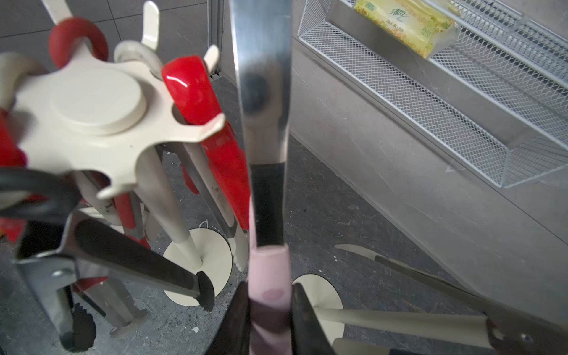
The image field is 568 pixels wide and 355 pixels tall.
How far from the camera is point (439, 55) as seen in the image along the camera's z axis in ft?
0.931

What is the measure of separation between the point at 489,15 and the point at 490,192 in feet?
1.041

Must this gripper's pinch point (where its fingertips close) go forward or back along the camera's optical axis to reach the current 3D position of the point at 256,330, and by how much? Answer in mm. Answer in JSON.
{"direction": "back", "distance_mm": 27}

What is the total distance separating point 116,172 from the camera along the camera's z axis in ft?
0.211

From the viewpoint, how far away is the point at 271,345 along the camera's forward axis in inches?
2.92

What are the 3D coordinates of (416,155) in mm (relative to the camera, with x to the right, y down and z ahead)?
(339, -49, 472)

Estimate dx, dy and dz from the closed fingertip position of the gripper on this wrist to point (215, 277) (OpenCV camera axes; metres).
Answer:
(-0.119, 0.138, 0.307)

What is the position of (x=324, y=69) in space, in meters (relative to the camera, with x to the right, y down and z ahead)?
(0.129, -0.256, 0.504)

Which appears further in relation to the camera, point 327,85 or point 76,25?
point 327,85

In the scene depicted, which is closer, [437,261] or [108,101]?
[108,101]

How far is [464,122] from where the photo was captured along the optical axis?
366 millimetres

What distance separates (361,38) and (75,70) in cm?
48.2

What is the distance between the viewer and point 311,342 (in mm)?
59

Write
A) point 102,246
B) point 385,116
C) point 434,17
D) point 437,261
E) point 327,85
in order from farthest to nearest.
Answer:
point 437,261
point 327,85
point 385,116
point 434,17
point 102,246

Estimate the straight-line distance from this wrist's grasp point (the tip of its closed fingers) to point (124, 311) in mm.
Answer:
191

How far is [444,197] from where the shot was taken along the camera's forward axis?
1.581 ft

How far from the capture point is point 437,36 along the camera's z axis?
25.2 cm

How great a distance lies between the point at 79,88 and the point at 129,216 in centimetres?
12.6

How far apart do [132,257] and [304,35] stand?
43.4 cm

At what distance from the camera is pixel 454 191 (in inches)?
18.13

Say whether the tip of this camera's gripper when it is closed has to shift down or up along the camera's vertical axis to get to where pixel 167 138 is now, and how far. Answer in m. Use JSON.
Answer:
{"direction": "up", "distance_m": 0.064}

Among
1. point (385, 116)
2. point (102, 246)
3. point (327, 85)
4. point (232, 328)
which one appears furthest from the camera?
point (327, 85)

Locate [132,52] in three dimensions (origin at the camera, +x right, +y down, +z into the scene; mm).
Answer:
(-57, -48, 81)

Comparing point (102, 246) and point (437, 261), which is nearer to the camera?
point (102, 246)

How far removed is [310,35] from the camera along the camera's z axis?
39.4 centimetres

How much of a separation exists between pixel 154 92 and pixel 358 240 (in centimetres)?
56.3

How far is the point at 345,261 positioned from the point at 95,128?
1.753 feet
